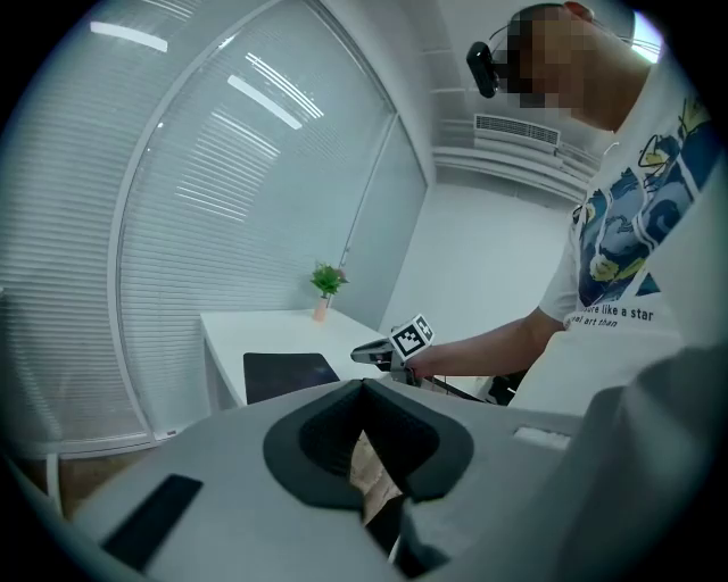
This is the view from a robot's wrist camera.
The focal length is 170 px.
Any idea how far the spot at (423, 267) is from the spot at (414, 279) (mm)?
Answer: 186mm.
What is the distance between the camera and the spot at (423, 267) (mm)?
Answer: 2104mm.
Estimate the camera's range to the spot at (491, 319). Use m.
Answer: 1.778m.
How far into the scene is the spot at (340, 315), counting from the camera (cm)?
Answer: 110.3cm.
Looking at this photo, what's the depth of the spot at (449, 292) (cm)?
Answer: 198.5cm.
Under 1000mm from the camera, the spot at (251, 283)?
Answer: Yes.
